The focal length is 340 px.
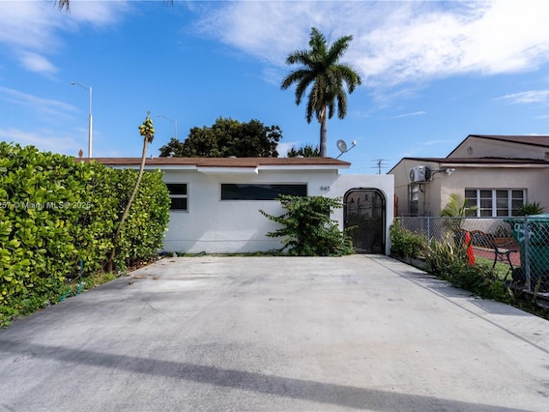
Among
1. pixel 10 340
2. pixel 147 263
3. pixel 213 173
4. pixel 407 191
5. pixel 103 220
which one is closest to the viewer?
pixel 10 340

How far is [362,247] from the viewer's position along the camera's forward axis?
13.7m

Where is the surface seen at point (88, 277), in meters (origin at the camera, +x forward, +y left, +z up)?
(6.85, 3.74, -1.43)

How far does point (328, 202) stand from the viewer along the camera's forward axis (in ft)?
38.7

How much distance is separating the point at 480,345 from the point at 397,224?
8621 mm

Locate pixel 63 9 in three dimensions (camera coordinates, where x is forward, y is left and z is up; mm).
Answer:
(4912, 3043, 2836)

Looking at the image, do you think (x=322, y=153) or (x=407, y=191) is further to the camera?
(x=322, y=153)

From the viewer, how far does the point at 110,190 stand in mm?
7240

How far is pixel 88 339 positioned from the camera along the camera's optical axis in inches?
158

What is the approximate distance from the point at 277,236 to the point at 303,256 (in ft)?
4.21

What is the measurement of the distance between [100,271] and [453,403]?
7079 mm

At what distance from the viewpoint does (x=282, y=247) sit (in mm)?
12241

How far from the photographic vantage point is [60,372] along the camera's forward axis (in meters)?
3.21

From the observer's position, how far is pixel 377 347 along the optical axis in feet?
12.4

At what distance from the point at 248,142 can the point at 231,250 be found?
818 inches

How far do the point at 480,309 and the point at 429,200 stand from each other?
1058 centimetres

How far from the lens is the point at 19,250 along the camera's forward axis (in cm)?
455

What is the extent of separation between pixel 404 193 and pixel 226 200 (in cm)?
992

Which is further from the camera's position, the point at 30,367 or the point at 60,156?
the point at 60,156

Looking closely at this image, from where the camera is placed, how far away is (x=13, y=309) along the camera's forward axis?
4556mm

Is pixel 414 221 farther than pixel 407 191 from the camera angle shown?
No

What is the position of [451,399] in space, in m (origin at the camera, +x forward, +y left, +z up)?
(2.73, -1.43, -1.56)

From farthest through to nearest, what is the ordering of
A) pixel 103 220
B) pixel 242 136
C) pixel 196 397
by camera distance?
pixel 242 136, pixel 103 220, pixel 196 397
